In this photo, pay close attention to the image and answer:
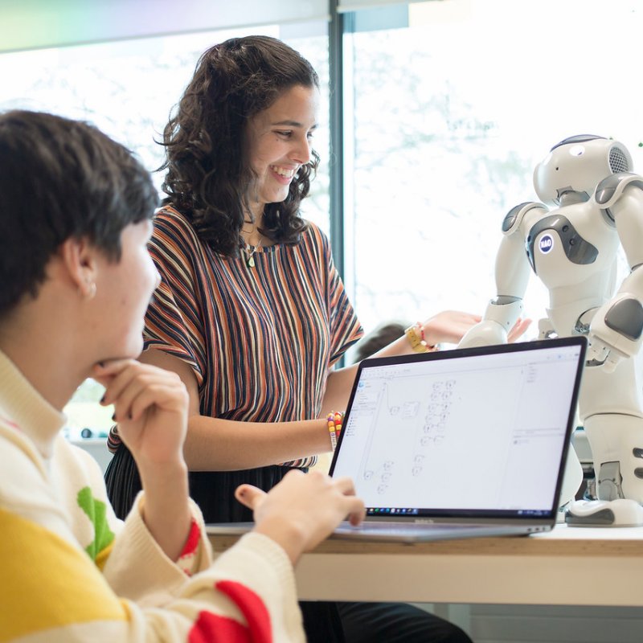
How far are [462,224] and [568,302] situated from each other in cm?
185

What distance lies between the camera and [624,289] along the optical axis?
1170 mm

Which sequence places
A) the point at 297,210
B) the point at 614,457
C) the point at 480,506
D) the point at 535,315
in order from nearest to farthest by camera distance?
the point at 480,506, the point at 614,457, the point at 297,210, the point at 535,315

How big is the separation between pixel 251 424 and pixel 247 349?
0.43ft

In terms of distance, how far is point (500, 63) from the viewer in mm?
3107

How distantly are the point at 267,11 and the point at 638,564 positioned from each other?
9.80ft

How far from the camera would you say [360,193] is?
3.26 m

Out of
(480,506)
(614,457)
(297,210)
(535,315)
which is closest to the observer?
(480,506)

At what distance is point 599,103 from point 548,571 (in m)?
2.46

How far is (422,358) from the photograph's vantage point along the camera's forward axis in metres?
1.10

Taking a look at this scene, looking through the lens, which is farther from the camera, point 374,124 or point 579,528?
point 374,124

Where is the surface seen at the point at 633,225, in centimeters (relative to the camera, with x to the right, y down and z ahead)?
(44, -14, 120)

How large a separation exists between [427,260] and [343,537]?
2.29 metres

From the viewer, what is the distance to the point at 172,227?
134 cm

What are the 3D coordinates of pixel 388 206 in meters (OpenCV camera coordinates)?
(0.25, -0.44, 3.21)

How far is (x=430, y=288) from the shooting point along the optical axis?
311 cm

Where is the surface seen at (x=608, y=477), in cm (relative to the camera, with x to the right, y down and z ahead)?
(41, 22, 121)

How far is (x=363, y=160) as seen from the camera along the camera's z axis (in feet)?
10.7

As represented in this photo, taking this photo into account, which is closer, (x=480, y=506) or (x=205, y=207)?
(x=480, y=506)

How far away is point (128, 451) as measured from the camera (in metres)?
1.32

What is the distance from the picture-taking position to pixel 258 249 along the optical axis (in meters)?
1.47

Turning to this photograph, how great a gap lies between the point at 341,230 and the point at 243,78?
1848mm

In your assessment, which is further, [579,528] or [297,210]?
[297,210]
